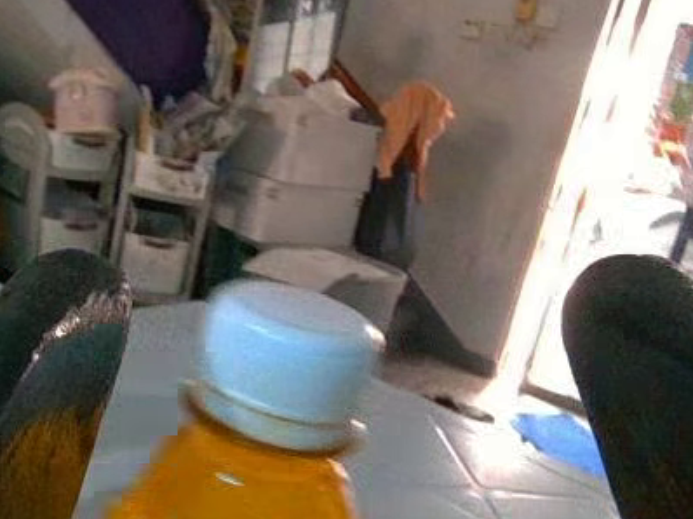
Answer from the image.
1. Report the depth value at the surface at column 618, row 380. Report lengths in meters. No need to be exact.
The surface at column 618, row 380 appears at a camera distance of 0.09 meters.
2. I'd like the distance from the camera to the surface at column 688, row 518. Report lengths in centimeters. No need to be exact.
The distance from the camera to the surface at column 688, row 518 is 8 centimeters.
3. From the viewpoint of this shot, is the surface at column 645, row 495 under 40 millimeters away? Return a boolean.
false
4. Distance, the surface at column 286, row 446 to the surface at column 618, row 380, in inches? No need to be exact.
Measured in 3D, the distance from the surface at column 286, row 446 to the surface at column 618, row 380 is 2 inches.
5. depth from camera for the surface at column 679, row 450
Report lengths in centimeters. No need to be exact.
Along the camera's viewing axis, the surface at column 679, row 450 is 8 centimeters out.
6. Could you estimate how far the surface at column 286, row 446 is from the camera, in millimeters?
Measured from the camera, the surface at column 286, row 446 is 112 millimeters away.
